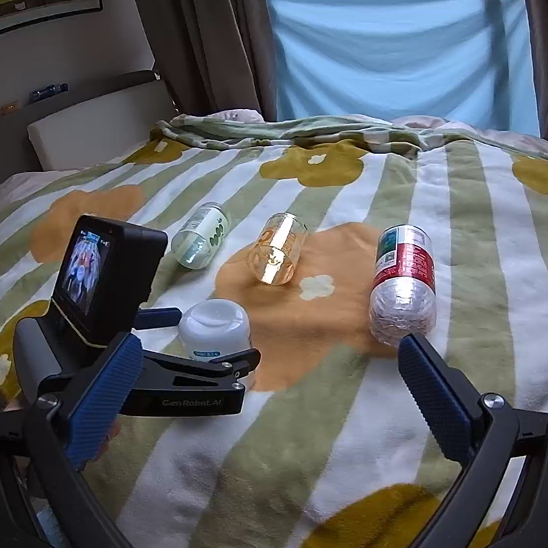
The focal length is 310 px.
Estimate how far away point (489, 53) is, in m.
0.708
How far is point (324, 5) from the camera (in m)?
0.893
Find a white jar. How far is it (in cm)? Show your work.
Pixel: (216, 328)
Edge pixels: (180, 339), (247, 318)
Size in the image = √((247 − 180)² + (339 − 318)²) = 70 px
True size ≈ 5.8 cm
Distance = focal length × true size / size in the image = 310 × 5.8 / 70 = 25.7 cm
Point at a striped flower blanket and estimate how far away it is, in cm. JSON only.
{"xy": [298, 447], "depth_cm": 19.5}
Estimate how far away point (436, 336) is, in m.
0.251
